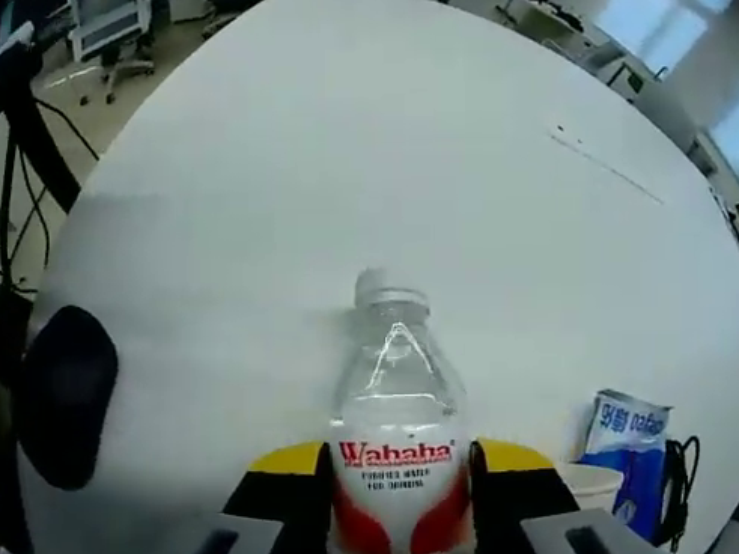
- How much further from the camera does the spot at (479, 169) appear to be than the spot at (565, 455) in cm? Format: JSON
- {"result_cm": 10.0}
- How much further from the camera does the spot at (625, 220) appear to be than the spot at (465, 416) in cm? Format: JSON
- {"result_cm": 13.2}
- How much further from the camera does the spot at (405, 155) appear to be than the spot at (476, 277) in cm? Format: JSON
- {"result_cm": 4.0}
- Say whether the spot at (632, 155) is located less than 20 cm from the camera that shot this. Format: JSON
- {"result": false}
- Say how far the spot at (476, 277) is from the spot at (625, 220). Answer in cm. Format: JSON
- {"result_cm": 25.9}
